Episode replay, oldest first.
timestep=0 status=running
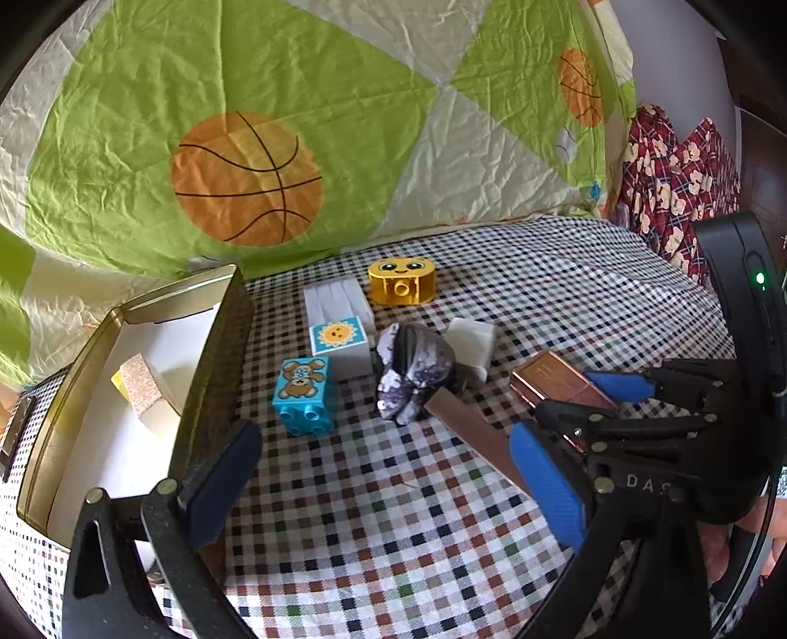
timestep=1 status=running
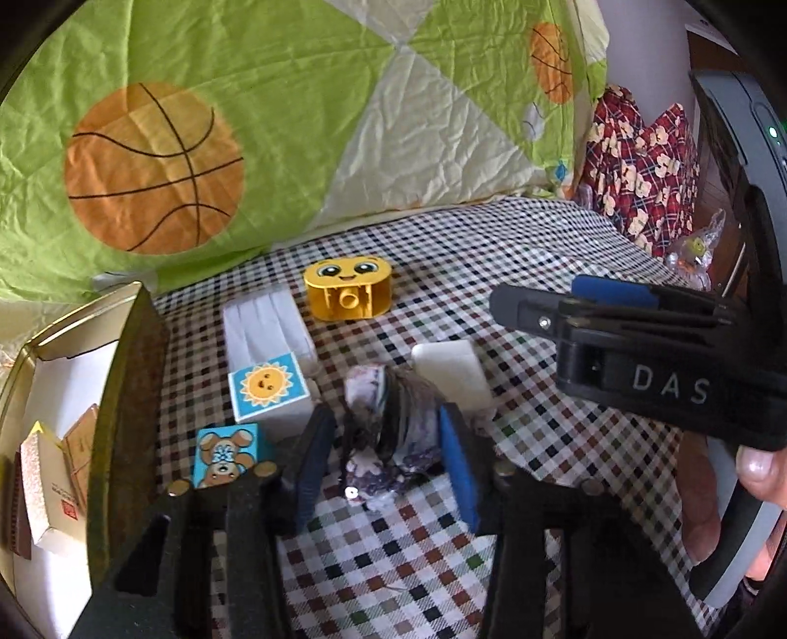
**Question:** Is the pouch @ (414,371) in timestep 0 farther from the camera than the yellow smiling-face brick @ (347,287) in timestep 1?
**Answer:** No.

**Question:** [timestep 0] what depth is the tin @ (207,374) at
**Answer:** 16.6 cm.

